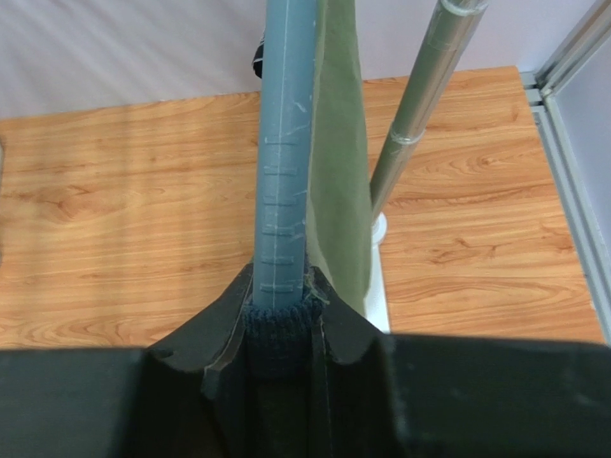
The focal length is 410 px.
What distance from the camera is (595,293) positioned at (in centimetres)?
54.6

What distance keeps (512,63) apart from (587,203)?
0.231 meters

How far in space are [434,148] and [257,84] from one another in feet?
0.884

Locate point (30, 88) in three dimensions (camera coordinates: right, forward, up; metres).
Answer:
(-0.384, 0.544, 0.197)

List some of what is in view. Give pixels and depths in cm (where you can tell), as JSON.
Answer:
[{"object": "green cloth", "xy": [338, 162]}, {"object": "blue-grey hanger", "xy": [287, 144]}, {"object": "dark strap", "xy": [282, 329], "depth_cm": 9.9}]

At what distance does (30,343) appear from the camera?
0.496m

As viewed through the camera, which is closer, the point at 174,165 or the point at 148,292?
the point at 148,292

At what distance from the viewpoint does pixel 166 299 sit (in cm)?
51.6

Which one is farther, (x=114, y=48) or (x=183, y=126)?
(x=183, y=126)

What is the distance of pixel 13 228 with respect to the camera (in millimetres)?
543

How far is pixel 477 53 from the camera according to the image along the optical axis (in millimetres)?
594

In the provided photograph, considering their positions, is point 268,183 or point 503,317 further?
point 503,317

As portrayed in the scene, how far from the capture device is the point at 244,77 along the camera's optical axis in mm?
581

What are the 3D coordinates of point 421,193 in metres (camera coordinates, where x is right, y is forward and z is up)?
(0.155, 0.565, 0.049)

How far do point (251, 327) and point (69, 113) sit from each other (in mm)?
643

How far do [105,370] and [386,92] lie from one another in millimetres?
633

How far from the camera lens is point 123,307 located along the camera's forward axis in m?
0.512

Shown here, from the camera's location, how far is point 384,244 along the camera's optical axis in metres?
0.541
